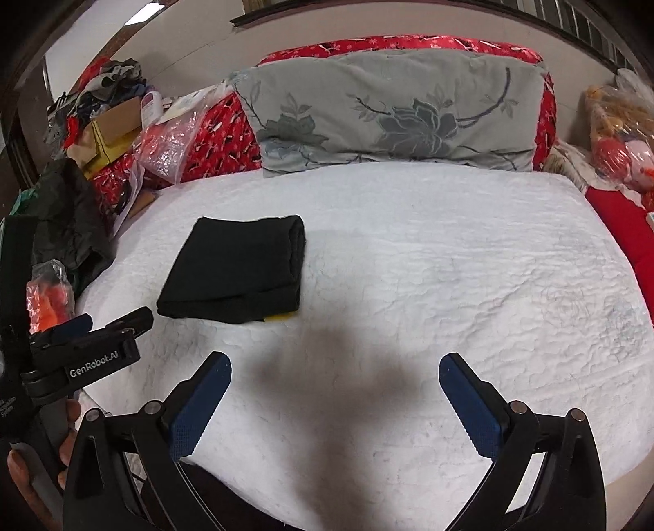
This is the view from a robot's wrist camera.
[request] How far off is pixel (257, 420) from whoever took this picture?
[reply] 7.7 inches
[request] Compute the depth of pixel (488, 422) in camera coordinates.
[reply] 2.4 inches
[request] Which one is farther, camera-wise: pixel (393, 76) or pixel (334, 134)?
[reply] pixel (334, 134)
[request] Determine whether pixel (412, 206) is positioned farther from the camera than pixel (327, 174). (Y/N)
[reply] N
[request] In this image, is pixel (514, 185) over 30 inches away from the camera? (Y/N)
[reply] N
[request] What distance separates pixel (334, 134) from pixel (412, 206)?
[reply] 9.5 inches
[request] I need the actual distance from pixel (257, 420) to pixel (393, 76), not the on-screen one.
[reply] 21.3 inches
